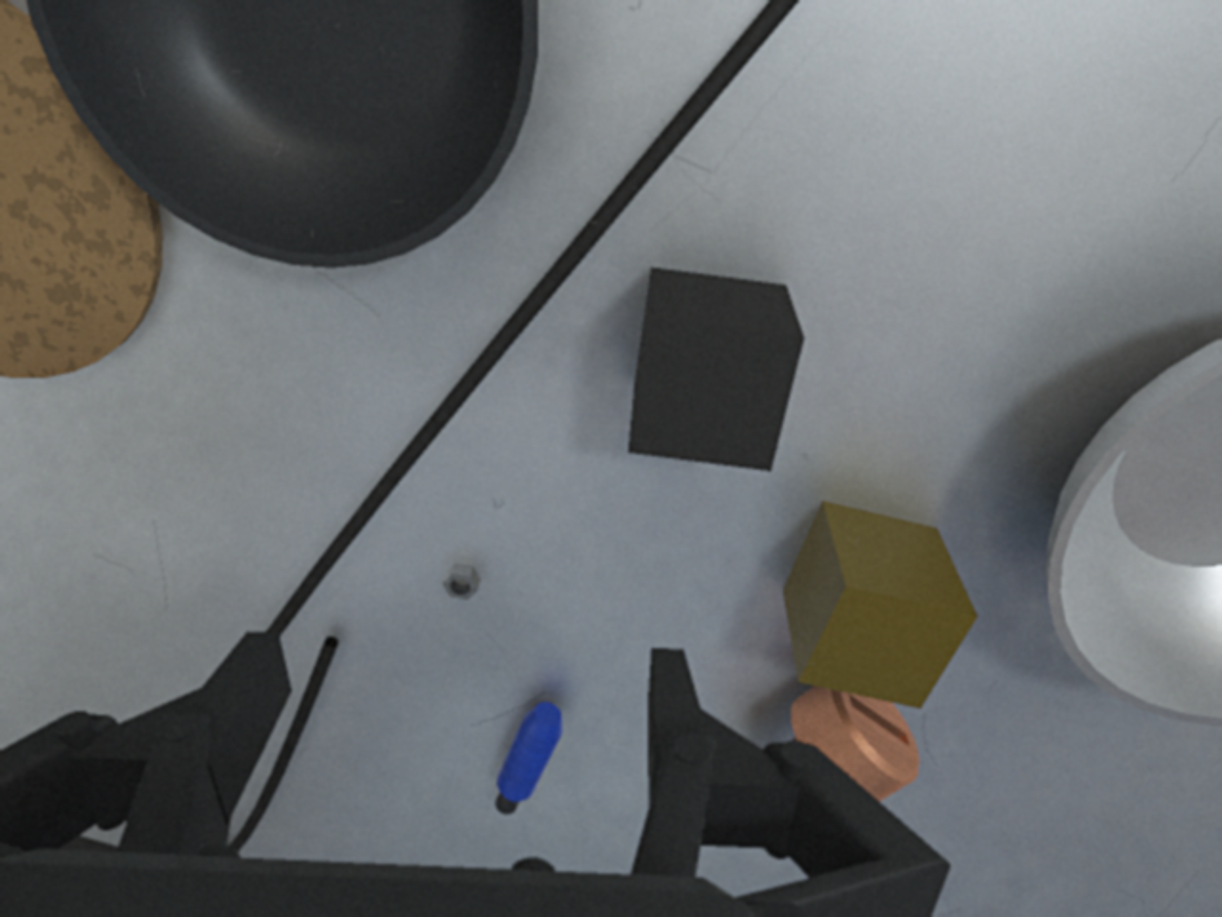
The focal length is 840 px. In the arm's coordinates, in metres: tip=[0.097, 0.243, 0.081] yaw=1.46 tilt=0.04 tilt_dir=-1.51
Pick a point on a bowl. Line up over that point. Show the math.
Bowl: pixel (300, 111)
Going straight down, the gripper lands at: (544, 401)
Gap right in the picture ≈ -0.054 m
Gap up in the picture ≈ 0.072 m
Picture right, in the arm's axes = (cos(yaw), sin(yaw)) = (cos(1.46), sin(1.46)) = (0.111, 0.994)
Picture up, in the arm's axes = (-sin(yaw), cos(yaw)) = (-0.994, 0.111)
Move = gap right * picture right + gap up * picture up = -0.054 * (0.111, 0.994) + 0.072 * (-0.994, 0.111) = (-0.078, -0.046) m
New position = tip + move = (0.097, 0.243) + (-0.078, -0.046) = (0.019, 0.197) m
Distance to move = sqrt((-0.078)^2 + (-0.046)^2) = 0.091 m
Lined up already (within 0.02 m)? 0.091 >= 0.02, so no
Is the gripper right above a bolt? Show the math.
Bolt: pixel (858, 738)
Going straight down, the gripper lands at: (544, 401)
Gap right in the picture ≈ 0.095 m
Gap up in the picture ≈ -0.087 m
Picture right, in the arm's axes = (cos(yaw), sin(yaw)) = (cos(1.46), sin(1.46)) = (0.111, 0.994)
Picture up, in the arm's axes = (-sin(yaw), cos(yaw)) = (-0.994, 0.111)
Move = gap right * picture right + gap up * picture up = 0.095 * (0.111, 0.994) + (-0.087) * (-0.994, 0.111) = (0.097, 0.085) m
New position = tip + move = (0.097, 0.243) + (0.097, 0.085) = (0.194, 0.328) m
Distance to move = sqrt(0.097^2 + 0.085^2) = 0.129 m
Lined up (within 0.02 m)? 0.129 >= 0.02, so no
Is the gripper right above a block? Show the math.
Block: pixel (875, 606)
Going straight down, the gripper lands at: (544, 401)
Gap right in the picture ≈ 0.088 m
Gap up in the picture ≈ -0.033 m
Picture right, in the arm's axes = (cos(yaw), sin(yaw)) = (cos(1.46), sin(1.46)) = (0.111, 0.994)
Picture up, in the arm's axes = (-sin(yaw), cos(yaw)) = (-0.994, 0.111)
Move = gap right * picture right + gap up * picture up = 0.088 * (0.111, 0.994) + (-0.033) * (-0.994, 0.111) = (0.043, 0.084) m
New position = tip + move = (0.097, 0.243) + (0.043, 0.084) = (0.140, 0.327) m
Distance to move = sqrt(0.043^2 + 0.084^2) = 0.094 m
Lined up (within 0.02 m)? 0.094 >= 0.02, so no
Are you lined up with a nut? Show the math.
Nut: pixel (457, 587)
Going straight down, the gripper lands at: (544, 401)
Gap right in the picture ≈ -0.028 m
Gap up in the picture ≈ -0.066 m
Picture right, in the arm's axes = (cos(yaw), sin(yaw)) = (cos(1.46), sin(1.46)) = (0.111, 0.994)
Picture up, in the arm's axes = (-sin(yaw), cos(yaw)) = (-0.994, 0.111)
Move = gap right * picture right + gap up * picture up = -0.028 * (0.111, 0.994) + (-0.066) * (-0.994, 0.111) = (0.062, -0.035) m
New position = tip + move = (0.097, 0.243) + (0.062, -0.035) = (0.159, 0.208) m
Distance to move = sqrt(0.062^2 + (-0.035)^2) = 0.071 m
Lined up (within 0.02 m)? 0.071 >= 0.02, so no
